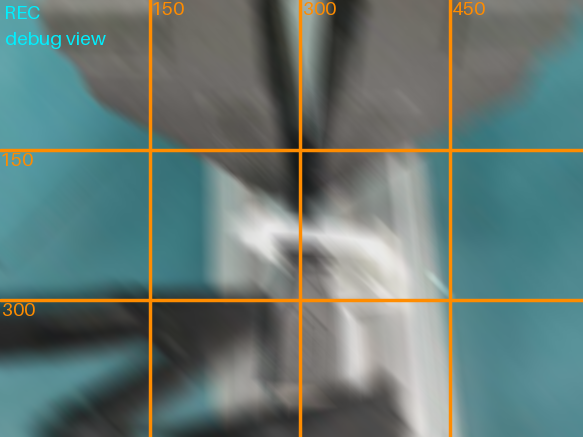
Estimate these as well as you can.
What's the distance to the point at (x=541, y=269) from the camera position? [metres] 0.178 m
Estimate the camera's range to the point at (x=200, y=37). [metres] 0.073 m
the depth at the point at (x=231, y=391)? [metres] 0.181 m
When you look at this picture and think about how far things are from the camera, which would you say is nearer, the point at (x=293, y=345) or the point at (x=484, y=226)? The point at (x=293, y=345)
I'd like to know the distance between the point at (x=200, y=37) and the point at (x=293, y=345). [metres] 0.089 m
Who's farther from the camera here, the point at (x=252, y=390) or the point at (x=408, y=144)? The point at (x=252, y=390)
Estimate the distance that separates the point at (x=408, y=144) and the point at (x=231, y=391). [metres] 0.102 m
